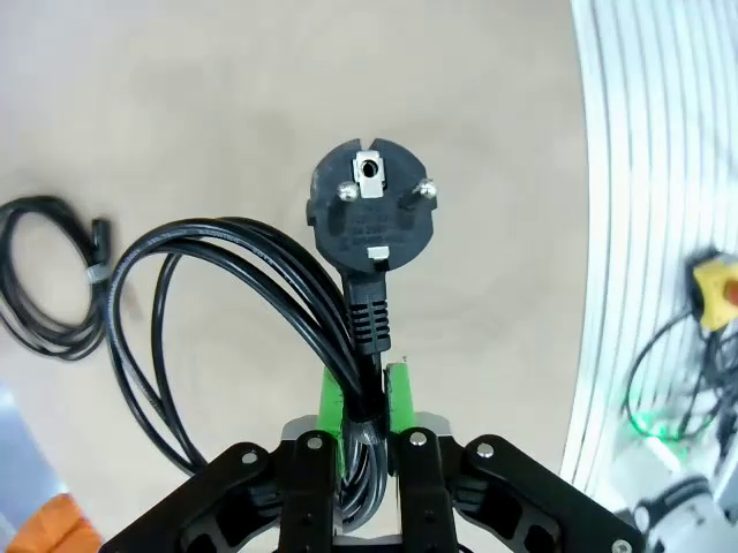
Need the camera-distance difference: point <216, 411> minus point <534, 197>. Report lengths in inches. No need to be exact. Number only. 3
Need the camera-distance difference: point <502, 341> minus point <334, 52>. Report lengths in inches. No need to be exact. Number only. 3
Need the camera-distance difference: point <34, 339> minus point <77, 241>. Report lengths in inches. No need to be exact. Number only. 2
distance from camera to point <61, 141> (inches)? No need to be exact. Number only. 10
How far off is point <334, 52> from point <534, 197> (inches)? No need to be exact. Number only. 6
